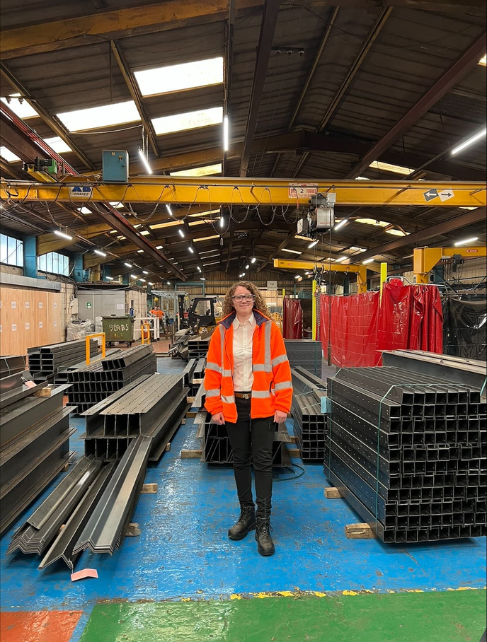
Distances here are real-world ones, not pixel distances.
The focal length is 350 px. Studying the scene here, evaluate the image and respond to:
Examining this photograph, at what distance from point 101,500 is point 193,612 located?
1.31 m

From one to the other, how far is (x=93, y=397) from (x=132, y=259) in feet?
51.5

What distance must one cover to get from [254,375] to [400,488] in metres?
1.52

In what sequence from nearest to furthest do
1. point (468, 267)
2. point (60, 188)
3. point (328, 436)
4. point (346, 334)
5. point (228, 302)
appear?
point (228, 302), point (328, 436), point (60, 188), point (346, 334), point (468, 267)

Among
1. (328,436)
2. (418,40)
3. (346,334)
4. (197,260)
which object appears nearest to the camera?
(328,436)

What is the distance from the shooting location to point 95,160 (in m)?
8.59

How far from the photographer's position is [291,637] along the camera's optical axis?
212 centimetres

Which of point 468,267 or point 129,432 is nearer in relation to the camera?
point 129,432

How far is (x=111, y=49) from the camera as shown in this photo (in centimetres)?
516

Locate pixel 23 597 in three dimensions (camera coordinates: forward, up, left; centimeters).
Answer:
(244, -195, 156)

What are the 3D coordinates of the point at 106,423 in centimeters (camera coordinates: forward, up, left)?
(436, -130, 173)

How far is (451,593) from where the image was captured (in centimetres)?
245

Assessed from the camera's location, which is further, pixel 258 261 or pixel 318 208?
pixel 258 261

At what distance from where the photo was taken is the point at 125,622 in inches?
87.1

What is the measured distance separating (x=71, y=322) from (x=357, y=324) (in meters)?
12.1

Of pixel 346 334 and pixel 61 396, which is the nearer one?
pixel 61 396

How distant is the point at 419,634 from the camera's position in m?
2.14

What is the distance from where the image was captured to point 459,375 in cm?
360

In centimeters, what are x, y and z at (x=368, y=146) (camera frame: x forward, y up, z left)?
(885, 449, -320)

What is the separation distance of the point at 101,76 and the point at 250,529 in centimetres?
699

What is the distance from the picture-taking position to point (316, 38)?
228 inches

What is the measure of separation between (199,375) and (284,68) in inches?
258

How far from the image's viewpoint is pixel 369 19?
205 inches
